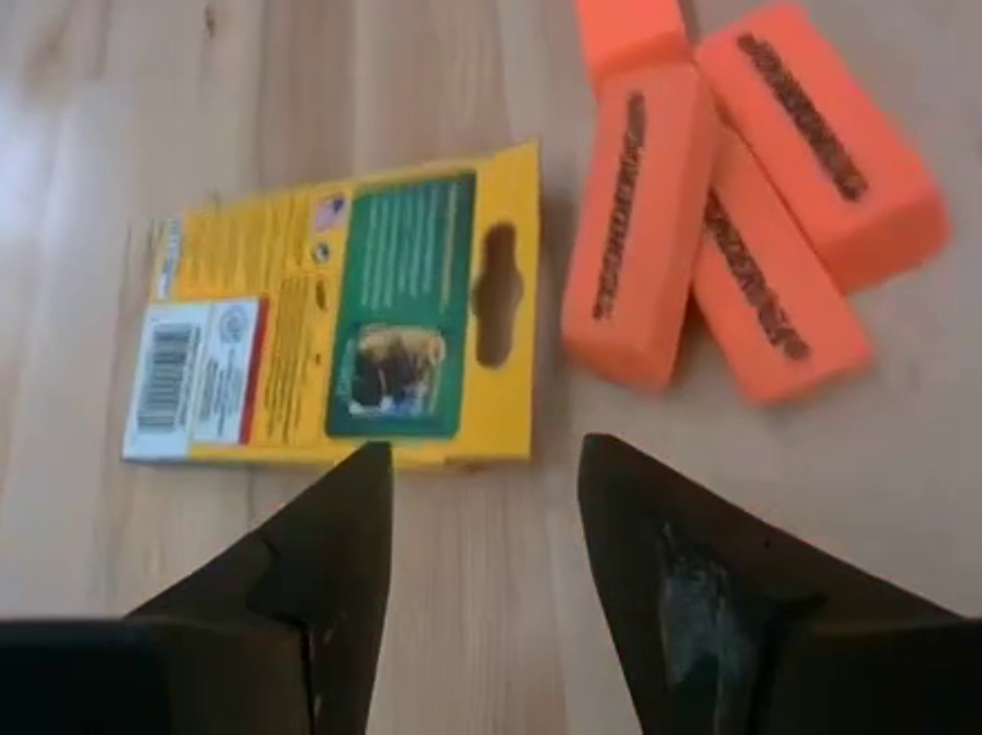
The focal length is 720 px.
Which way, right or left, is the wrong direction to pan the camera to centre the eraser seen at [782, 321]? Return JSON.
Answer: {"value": "left"}
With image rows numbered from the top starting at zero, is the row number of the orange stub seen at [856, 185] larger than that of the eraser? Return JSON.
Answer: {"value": "no"}
